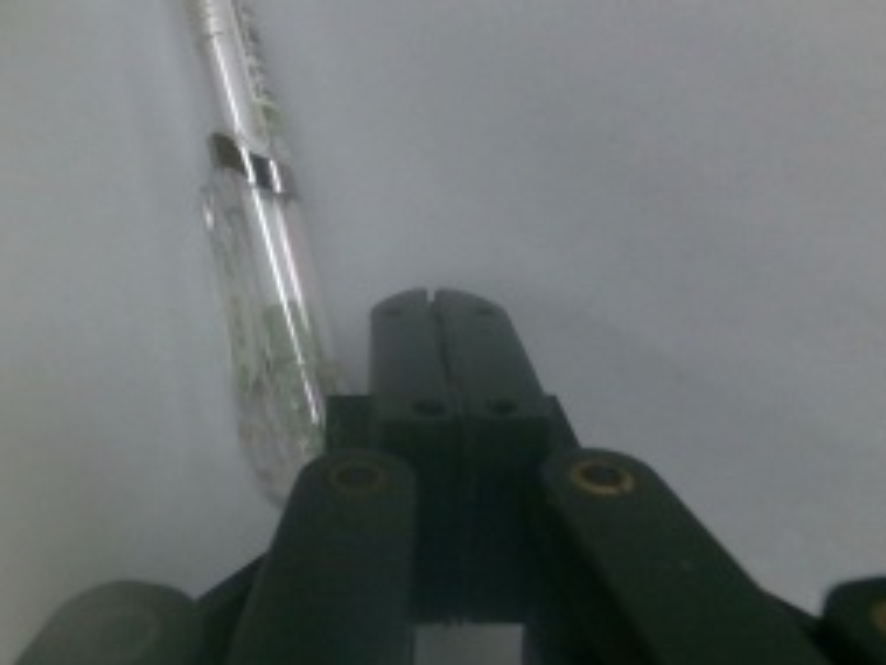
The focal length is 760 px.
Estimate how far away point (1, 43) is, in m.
0.126
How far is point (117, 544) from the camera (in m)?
0.105
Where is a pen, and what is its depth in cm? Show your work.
Pixel: (285, 369)
Edge pixels: (203, 196), (293, 181)
Span in pixels = √((293 − 203)² + (196 − 181)²) = 91 px
Actual span ≈ 1.4 cm
Depth = focal length × actual span ÷ span in pixels = 760 × 1.4 ÷ 91 = 11.7 cm
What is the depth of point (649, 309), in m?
0.115
